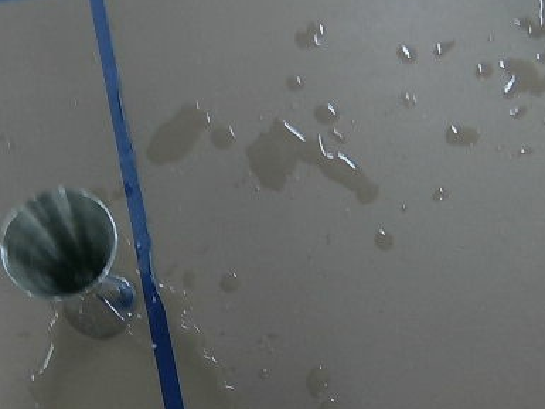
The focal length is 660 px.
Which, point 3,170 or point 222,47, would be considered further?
point 222,47

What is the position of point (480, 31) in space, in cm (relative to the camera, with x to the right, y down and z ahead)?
(14.3, -11.9, 46.1)

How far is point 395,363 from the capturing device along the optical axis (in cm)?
37.9

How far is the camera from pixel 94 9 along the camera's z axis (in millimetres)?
442

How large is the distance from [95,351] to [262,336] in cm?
9.5

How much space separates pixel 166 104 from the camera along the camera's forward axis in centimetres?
42.3

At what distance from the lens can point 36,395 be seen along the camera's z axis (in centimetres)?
35.5

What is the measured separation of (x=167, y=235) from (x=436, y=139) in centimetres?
18.3

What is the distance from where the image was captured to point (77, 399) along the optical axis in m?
0.356

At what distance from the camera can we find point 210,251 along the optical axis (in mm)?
392

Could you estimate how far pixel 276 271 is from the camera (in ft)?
1.284

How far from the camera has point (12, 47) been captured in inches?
16.82

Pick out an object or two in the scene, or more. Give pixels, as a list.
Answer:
- jigger (62, 252)

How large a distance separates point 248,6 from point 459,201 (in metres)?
0.193

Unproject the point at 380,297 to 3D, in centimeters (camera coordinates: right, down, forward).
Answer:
(6.3, 5.5, 39.1)

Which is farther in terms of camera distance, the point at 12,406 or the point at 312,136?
the point at 312,136

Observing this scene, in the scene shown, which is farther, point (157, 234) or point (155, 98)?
point (155, 98)

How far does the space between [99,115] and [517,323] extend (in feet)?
0.932
